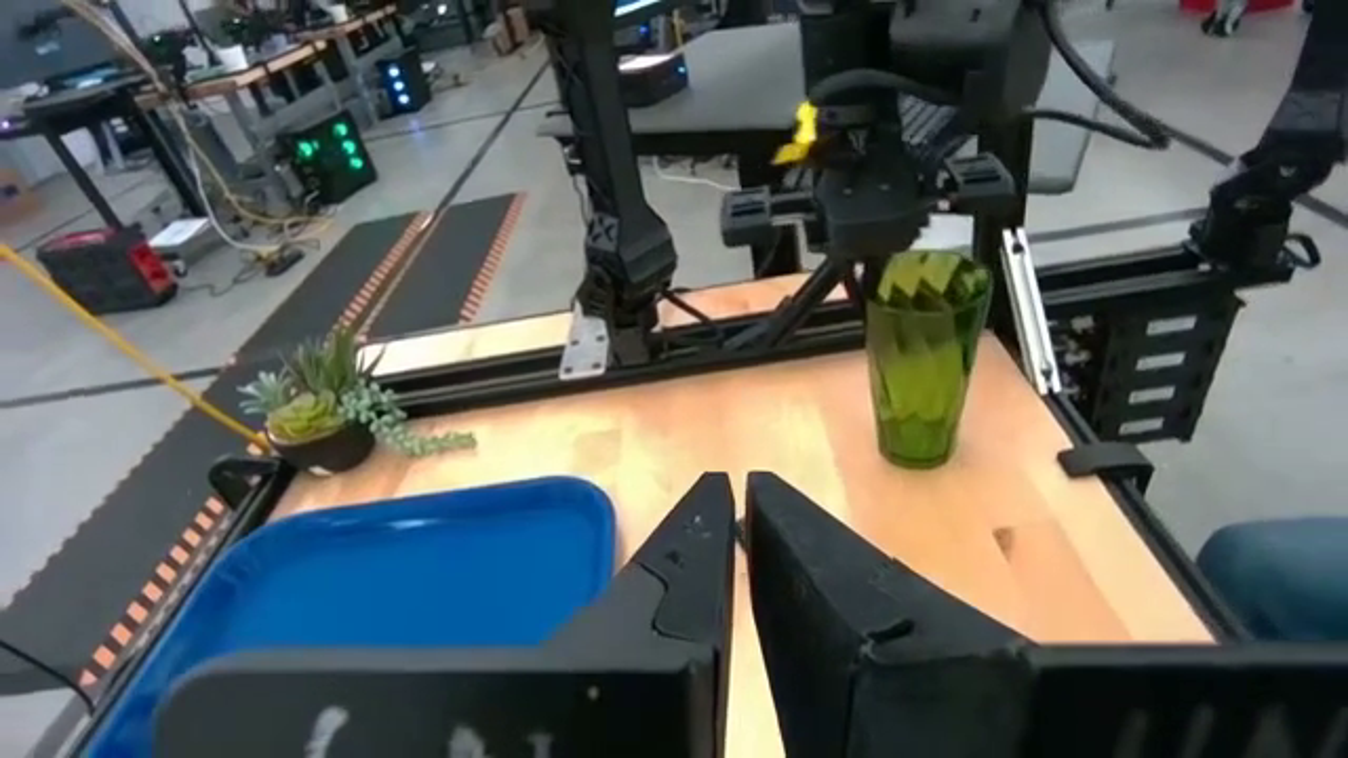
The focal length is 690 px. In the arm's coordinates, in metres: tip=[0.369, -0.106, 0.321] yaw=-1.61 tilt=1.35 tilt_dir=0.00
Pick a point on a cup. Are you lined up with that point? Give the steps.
Cup: pixel (925, 352)
Where the gripper would land, going straight down: below the picture
Gap right in the picture ~ 0.132 m
Gap up in the picture ~ 0.336 m
Picture right, in the arm's axes = (cos(yaw), sin(yaw)) = (cos(-1.61), sin(-1.61)) = (-0.039, -0.999)
Picture up, in the arm's axes = (-sin(yaw), cos(yaw)) = (0.999, -0.039)
Move = gap right * picture right + gap up * picture up = 0.132 * (-0.039, -0.999) + 0.336 * (0.999, -0.039) = (0.331, -0.145) m
New position = tip + move = (0.369, -0.106) + (0.331, -0.145) = (0.700, -0.251) m
Length of the move = sqrt(0.331**2 + (-0.145)**2) = 0.361 m
Lined up (within 0.02 m)? 0.361 >= 0.02, so no
